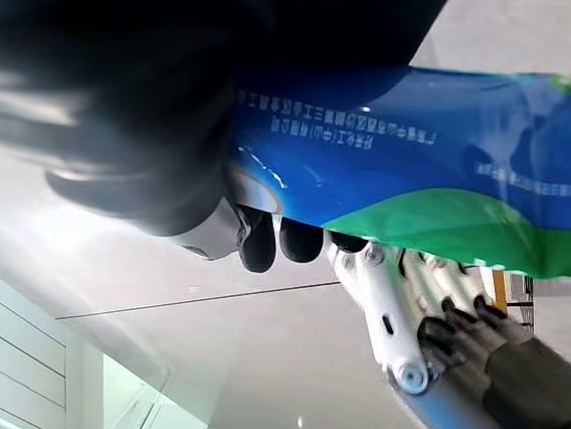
Checking: how far is the spot at pixel column 109, row 160 from my camera right now? In cm, please. A rough figure will do. Number only.
Answer: 6
Find the distance between the spot at pixel column 466, row 260 and the spot at pixel column 465, row 182. In cm, please. A rough figure will do. Number only.
Answer: 2
From this vantage point, how far off is the spot at pixel column 437, row 182? In cm, please. A rough figure will do. Number only.
Answer: 8
Can you tell how far the spot at pixel column 466, row 260 is from the camera? In cm, please. A rough figure will do. Number only.
Answer: 9
What's the camera's distance to the spot at pixel column 321, row 116? In cm, please. A rough figure will do. Number only.
Answer: 8
Please give distance of the spot at pixel column 32, row 110 from the spot at pixel column 437, row 182. In cm, please. A rough figure will do. Number only.
Answer: 9
Guess how far the spot at pixel column 179, row 158 is from the lens. In cm, please. A rough figure will do. Number only.
Answer: 7
The spot at pixel column 32, row 110 — depth? In cm, please. A rough figure will do. Number only.
Answer: 5
